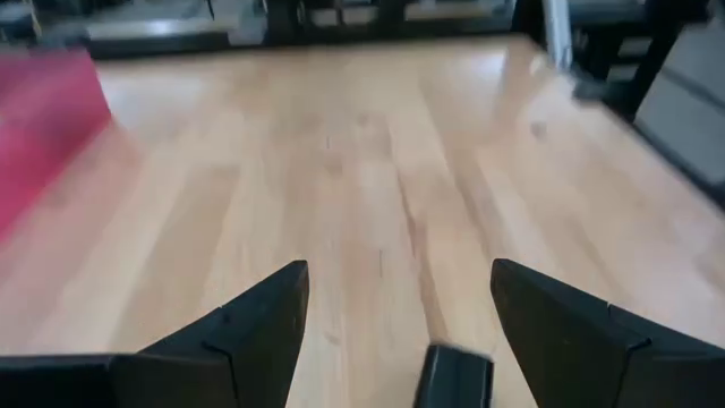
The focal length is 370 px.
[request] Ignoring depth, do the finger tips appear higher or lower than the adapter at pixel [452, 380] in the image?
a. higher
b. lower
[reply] a
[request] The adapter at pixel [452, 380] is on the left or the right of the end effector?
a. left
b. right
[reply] b
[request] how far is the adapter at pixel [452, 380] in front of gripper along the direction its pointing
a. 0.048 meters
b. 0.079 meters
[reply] a
